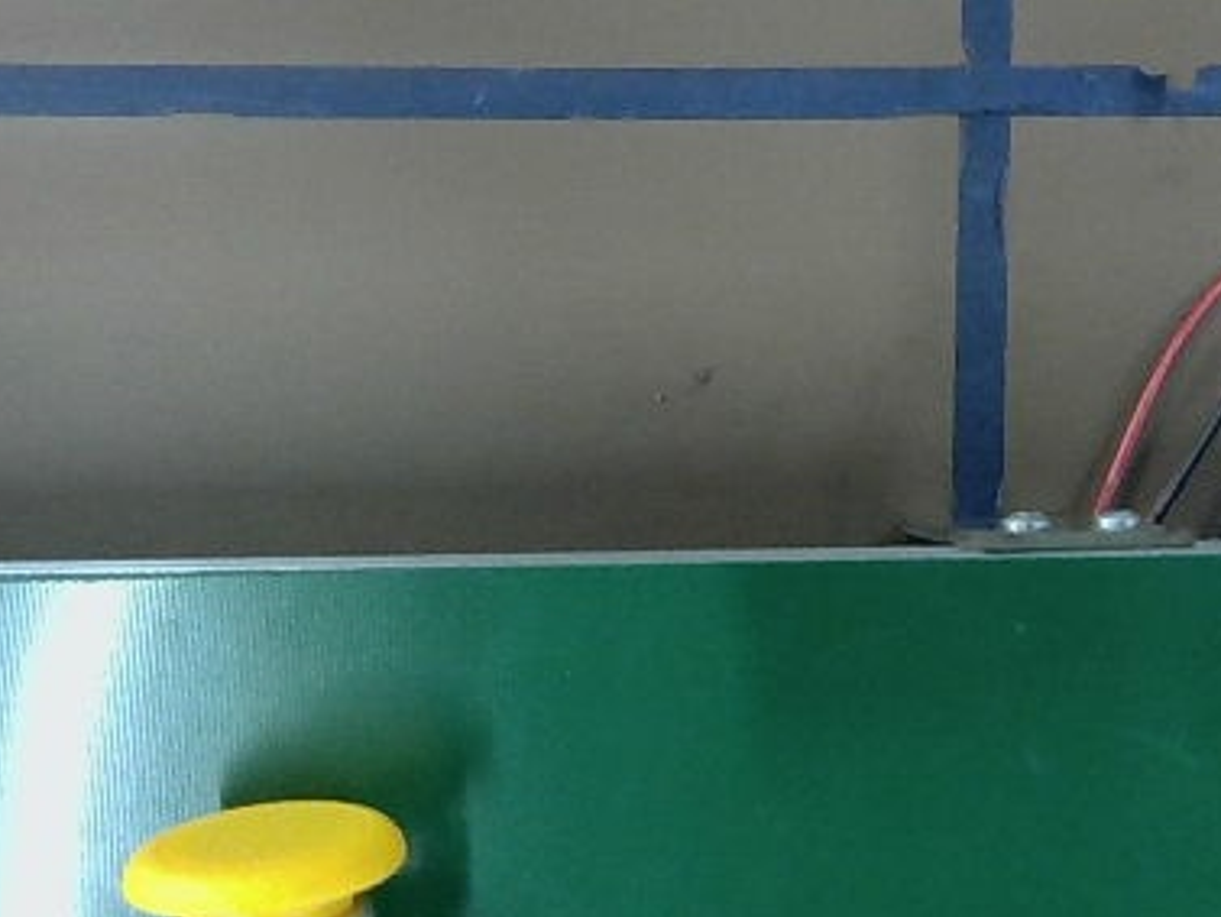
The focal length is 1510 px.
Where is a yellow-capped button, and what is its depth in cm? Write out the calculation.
Pixel: (280, 870)
Opposite edges: (124, 886), (404, 859)
Size in the image = √((404 − 124)² + (886 − 859)²) = 281 px
True size ≈ 4.0 cm
Depth = focal length × true size ÷ size in the image = 1510 × 4.0 ÷ 281 = 21.5 cm
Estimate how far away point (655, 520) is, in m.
0.30
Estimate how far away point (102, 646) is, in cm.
23.4
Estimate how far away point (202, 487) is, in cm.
30.1
